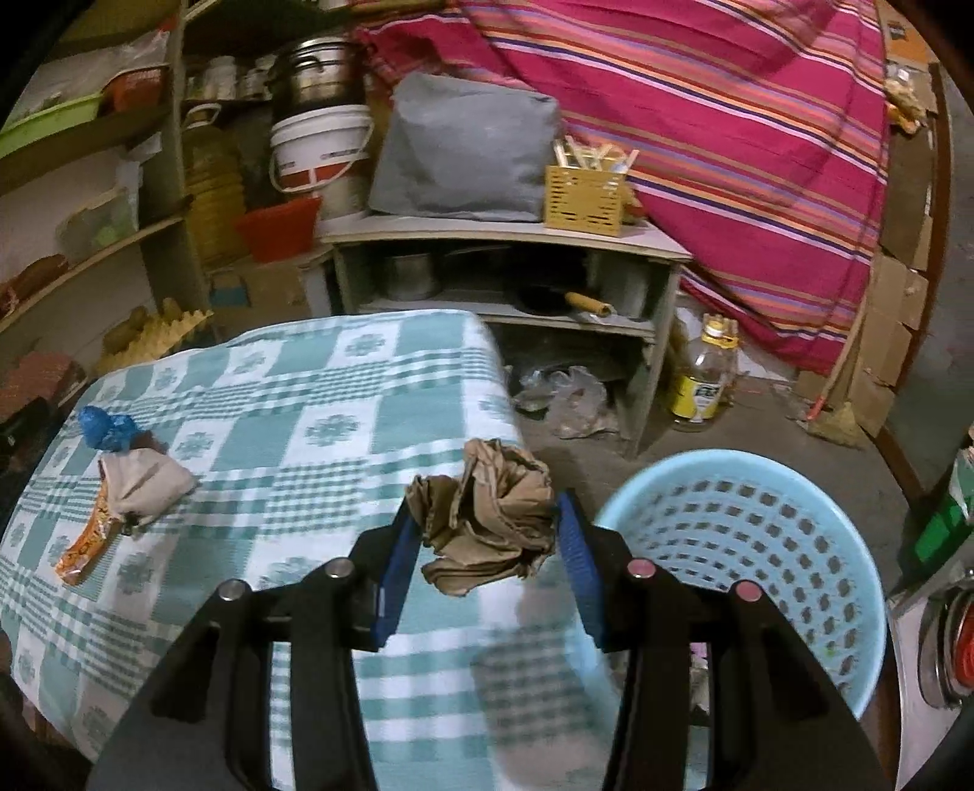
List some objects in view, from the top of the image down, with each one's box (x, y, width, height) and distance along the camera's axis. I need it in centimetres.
- gray fabric bag: [369, 72, 191, 149], 65.8 cm
- plastic oil bottle: [182, 103, 65, 164], 65.4 cm
- white plastic bucket: [270, 105, 104, 130], 74.5 cm
- yellow plastic basket: [544, 166, 81, 71], 63.6 cm
- red plastic basin: [235, 196, 86, 67], 69.7 cm
- plastic oil bottle: [670, 314, 68, 117], 92.1 cm

